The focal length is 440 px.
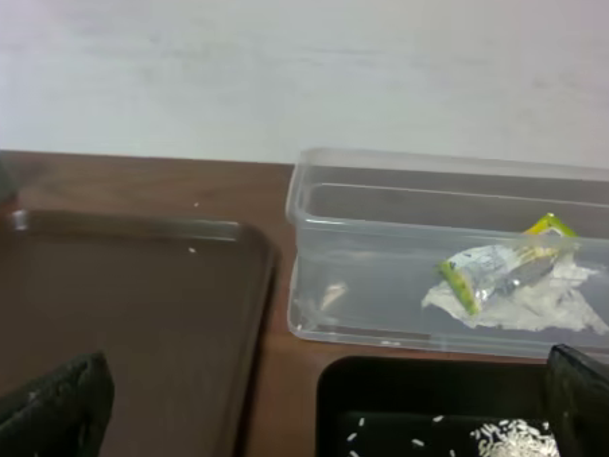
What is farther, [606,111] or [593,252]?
[606,111]

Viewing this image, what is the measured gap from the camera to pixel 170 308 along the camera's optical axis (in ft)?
1.173

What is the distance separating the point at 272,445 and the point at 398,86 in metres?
0.437

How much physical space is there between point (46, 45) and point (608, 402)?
0.663 meters

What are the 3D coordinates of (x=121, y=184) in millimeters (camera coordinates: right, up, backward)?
(-226, 55, -550)

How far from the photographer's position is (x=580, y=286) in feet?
1.067

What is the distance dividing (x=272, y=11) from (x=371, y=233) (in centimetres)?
35.2

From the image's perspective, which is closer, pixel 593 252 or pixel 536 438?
pixel 536 438

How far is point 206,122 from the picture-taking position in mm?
588

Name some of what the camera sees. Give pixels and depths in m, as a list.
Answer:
- pale wrapper (514,299): 0.337 m

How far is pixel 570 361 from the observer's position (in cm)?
8.5

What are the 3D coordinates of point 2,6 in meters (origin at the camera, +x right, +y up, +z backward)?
(-0.365, 0.269, -0.535)

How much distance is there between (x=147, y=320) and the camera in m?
0.345

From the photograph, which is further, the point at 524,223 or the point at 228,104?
the point at 228,104

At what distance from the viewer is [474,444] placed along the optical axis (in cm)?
25.8

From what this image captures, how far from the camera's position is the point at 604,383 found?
0.075 meters

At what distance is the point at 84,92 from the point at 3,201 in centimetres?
17.5

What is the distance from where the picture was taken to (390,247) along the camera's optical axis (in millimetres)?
292
